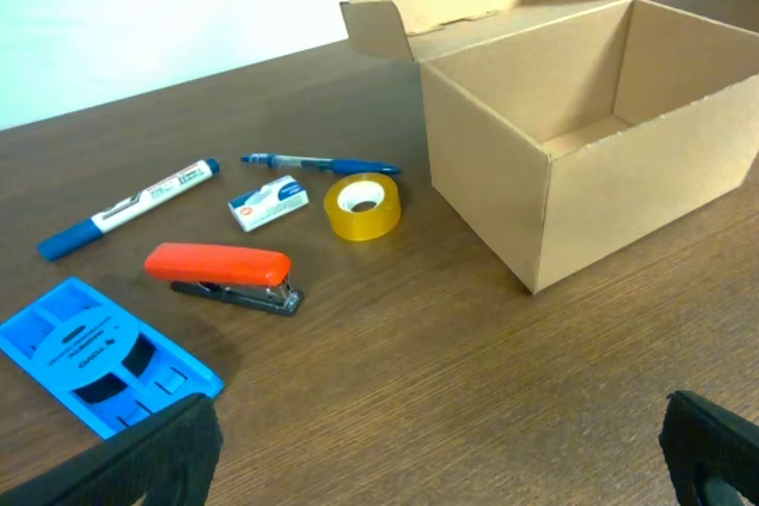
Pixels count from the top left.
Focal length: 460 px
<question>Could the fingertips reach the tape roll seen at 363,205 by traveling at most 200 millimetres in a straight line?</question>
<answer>No</answer>
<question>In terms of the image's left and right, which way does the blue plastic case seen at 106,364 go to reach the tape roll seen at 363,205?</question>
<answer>Right</answer>
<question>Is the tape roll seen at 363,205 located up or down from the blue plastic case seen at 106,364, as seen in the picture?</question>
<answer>Up</answer>
